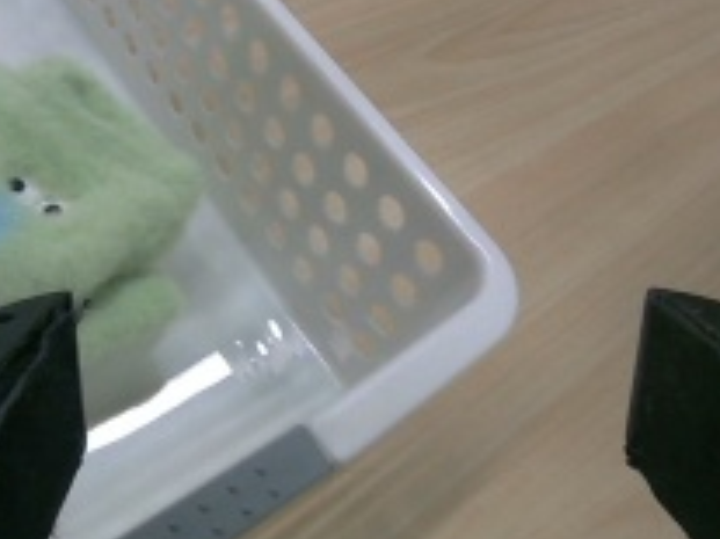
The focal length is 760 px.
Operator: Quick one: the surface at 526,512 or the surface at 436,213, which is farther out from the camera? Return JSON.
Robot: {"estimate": "surface at 526,512"}
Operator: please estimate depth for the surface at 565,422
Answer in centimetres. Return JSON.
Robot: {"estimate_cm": 26.0}
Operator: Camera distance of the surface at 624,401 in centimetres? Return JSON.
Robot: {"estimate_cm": 27.3}
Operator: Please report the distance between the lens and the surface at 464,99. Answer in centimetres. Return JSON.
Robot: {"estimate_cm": 33.5}
